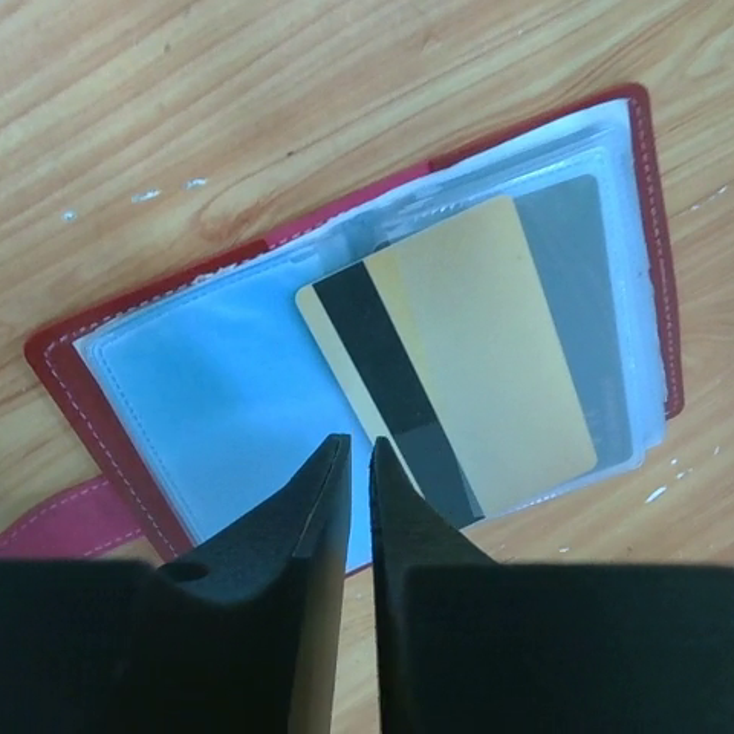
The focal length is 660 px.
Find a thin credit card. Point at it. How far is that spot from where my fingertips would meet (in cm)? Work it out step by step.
Where the fingertips would meet: at (356, 450), depth ≈ 14.9 cm
Thin credit card: at (430, 324), depth ≈ 15.8 cm
Ahead = object depth - fingertip depth = 15.8 - 14.9 = 0.9 cm
Right of the fingertips ≈ 1.7 cm
Down from the fingertips ≈ -2.9 cm
Total distance = √(ahead² + right² + down²) = √(0.9² + 1.7² + (-2.9)²) = 3.5 cm
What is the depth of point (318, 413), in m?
0.164
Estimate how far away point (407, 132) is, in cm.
15.4
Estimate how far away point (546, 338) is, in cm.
16.5
